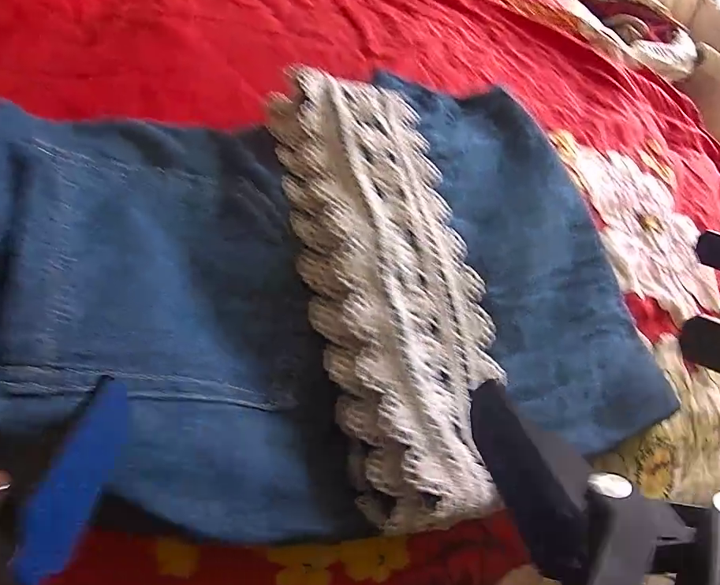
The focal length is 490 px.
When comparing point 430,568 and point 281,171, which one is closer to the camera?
point 430,568

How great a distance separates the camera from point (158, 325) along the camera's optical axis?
142 mm

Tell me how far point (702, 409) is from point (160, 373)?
0.967 feet

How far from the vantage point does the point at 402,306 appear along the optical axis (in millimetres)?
178

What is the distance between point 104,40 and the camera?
0.821 feet

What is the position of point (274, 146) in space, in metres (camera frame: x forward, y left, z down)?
(0.208, 0.038, -0.066)

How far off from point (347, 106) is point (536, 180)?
11.6 cm

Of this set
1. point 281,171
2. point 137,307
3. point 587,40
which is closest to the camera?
point 137,307

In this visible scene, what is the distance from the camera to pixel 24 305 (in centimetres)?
11.2

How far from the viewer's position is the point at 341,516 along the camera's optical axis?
5.77 inches

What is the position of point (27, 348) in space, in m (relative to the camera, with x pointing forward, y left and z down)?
(0.108, 0.089, 0.017)

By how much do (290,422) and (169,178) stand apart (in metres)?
0.109

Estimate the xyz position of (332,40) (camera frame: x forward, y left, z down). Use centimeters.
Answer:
(32.6, 1.7, -18.7)

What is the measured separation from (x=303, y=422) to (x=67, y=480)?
0.301 feet

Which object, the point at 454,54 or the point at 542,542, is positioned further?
the point at 454,54

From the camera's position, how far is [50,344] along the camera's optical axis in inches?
4.45

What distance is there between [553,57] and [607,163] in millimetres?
205

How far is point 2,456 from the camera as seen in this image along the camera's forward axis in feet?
0.379

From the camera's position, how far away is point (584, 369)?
0.696 ft

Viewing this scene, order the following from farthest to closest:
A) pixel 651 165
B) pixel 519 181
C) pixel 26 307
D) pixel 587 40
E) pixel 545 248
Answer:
pixel 587 40 > pixel 651 165 > pixel 519 181 > pixel 545 248 > pixel 26 307

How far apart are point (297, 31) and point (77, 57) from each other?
161mm

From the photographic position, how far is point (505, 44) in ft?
1.489

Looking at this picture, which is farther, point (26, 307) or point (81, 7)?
point (81, 7)
